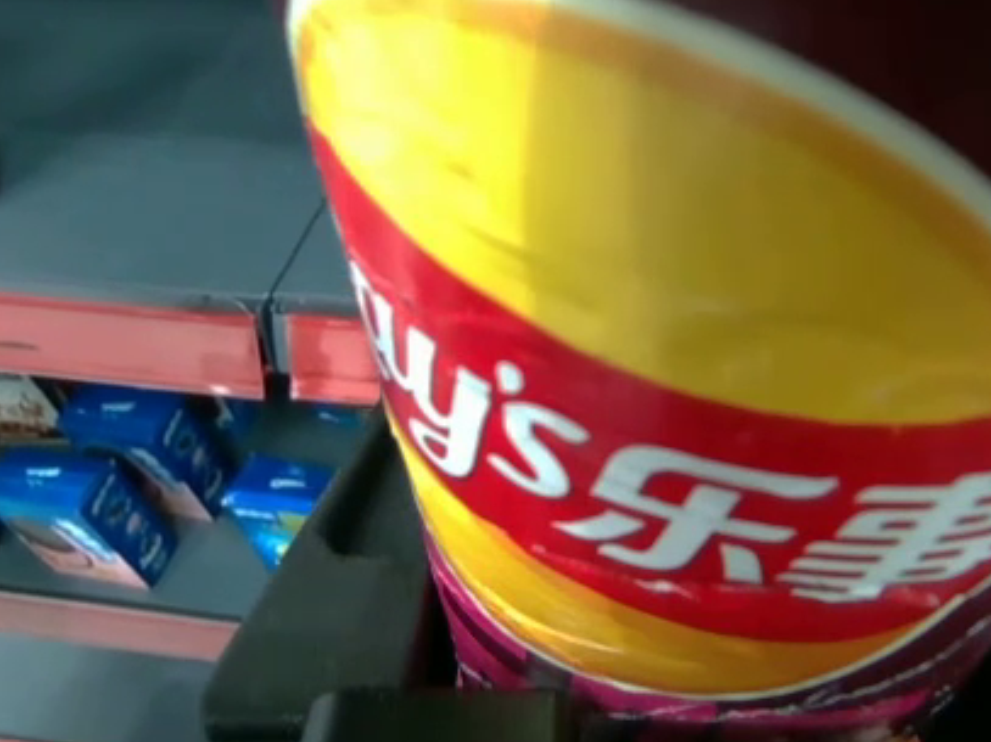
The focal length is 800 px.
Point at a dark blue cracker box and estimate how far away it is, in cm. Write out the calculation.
Location: (64, 497)
Opposite edges: (16, 450), (153, 582)
Size in pixels = sqrt((153 - 16)^2 + (582 - 450)^2) = 190 px
Real size ≈ 15.5 cm
Distance = focal length * real size / size in pixels = 800 * 15.5 / 190 = 65.3 cm
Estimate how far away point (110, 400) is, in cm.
68.1
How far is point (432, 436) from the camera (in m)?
0.061
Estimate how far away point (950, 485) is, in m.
0.053
